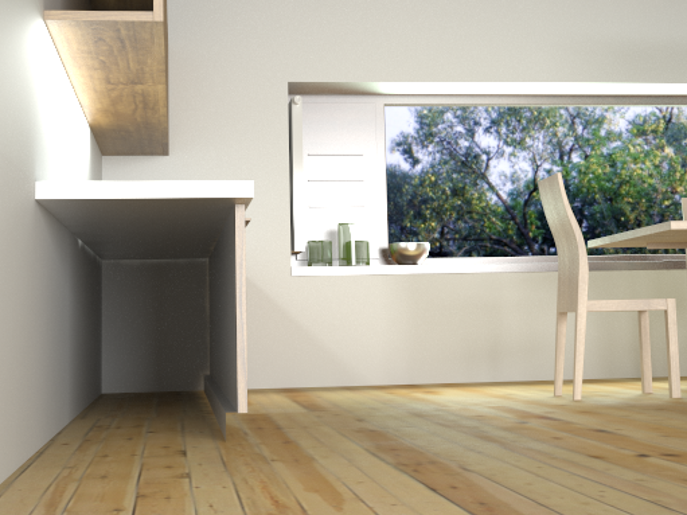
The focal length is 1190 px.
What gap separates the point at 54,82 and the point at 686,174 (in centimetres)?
487

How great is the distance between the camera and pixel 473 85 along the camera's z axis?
7.23 meters

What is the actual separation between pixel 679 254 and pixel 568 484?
5336 millimetres

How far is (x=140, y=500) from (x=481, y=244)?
5.21 meters

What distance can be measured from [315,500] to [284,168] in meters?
4.60

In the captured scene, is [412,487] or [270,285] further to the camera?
[270,285]

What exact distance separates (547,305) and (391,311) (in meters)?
0.94

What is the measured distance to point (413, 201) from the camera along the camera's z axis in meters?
7.49

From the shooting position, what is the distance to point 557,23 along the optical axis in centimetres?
724

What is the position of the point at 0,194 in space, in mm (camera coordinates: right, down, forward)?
(-821, -152, 2841)

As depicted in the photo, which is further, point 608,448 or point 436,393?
point 436,393

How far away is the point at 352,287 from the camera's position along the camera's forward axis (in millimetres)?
6975

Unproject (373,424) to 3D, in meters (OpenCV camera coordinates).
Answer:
(0.10, 0.59, 4.31)

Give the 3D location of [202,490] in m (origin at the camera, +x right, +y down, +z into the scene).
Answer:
(-0.31, 0.51, 2.68)

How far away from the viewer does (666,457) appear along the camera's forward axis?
3.10 meters

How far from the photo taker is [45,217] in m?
3.81

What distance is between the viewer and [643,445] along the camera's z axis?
3399mm

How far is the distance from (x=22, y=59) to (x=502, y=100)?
4766mm

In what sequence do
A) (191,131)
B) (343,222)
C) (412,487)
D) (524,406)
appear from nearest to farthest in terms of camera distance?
1. (412,487)
2. (524,406)
3. (191,131)
4. (343,222)

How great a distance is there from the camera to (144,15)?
3.81 metres

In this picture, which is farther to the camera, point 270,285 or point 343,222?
point 343,222

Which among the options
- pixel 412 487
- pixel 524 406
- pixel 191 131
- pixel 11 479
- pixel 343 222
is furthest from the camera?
pixel 343 222

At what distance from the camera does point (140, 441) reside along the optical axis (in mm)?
3836
